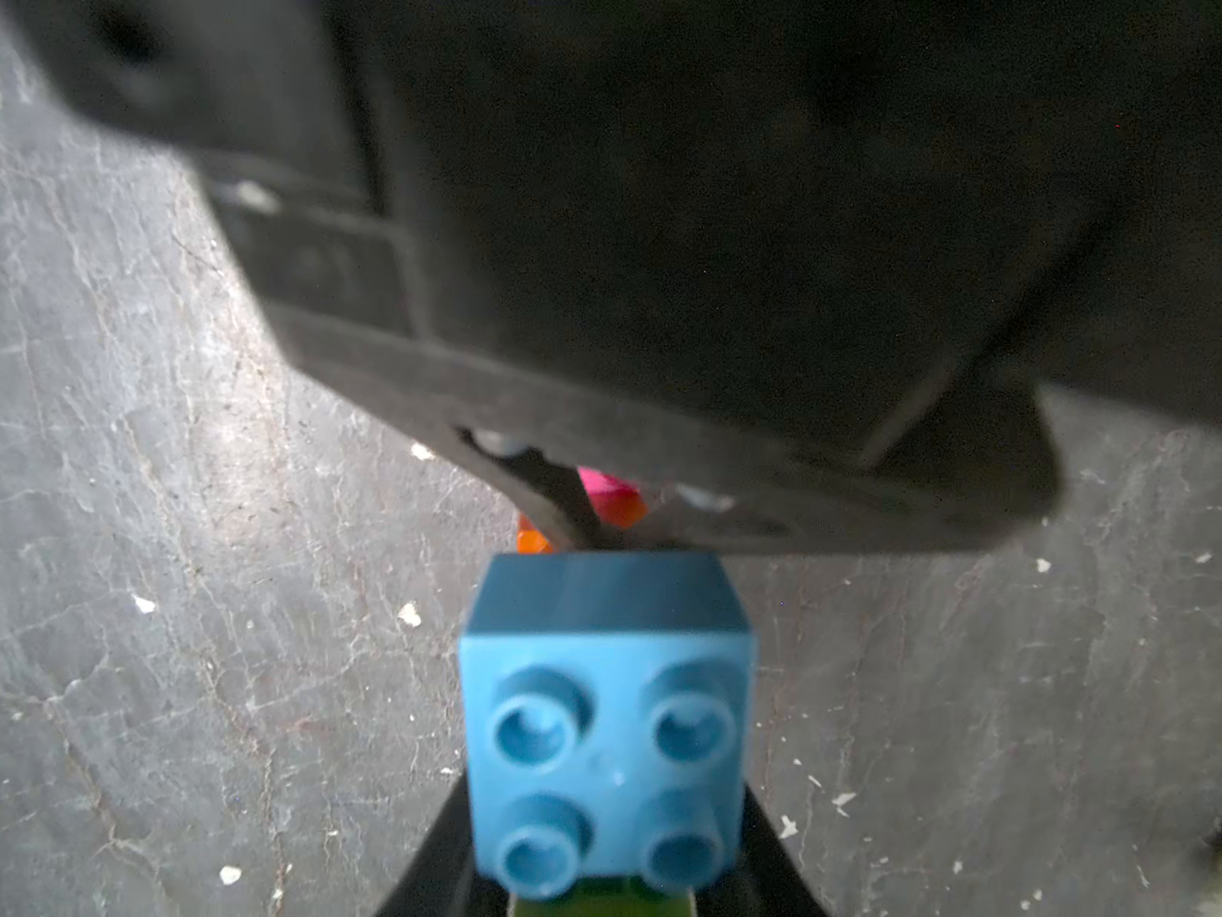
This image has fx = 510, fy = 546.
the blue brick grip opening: 3.3 cm
